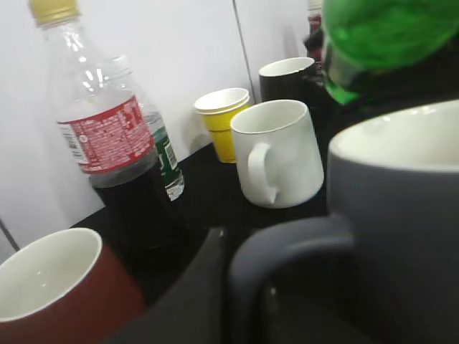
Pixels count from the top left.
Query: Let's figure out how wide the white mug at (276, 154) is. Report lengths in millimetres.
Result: 86 millimetres
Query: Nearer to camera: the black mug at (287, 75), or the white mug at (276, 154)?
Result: The white mug
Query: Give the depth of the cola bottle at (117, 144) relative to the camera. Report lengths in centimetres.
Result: 26.1 centimetres
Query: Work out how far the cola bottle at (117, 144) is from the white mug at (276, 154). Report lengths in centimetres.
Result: 14.7 centimetres
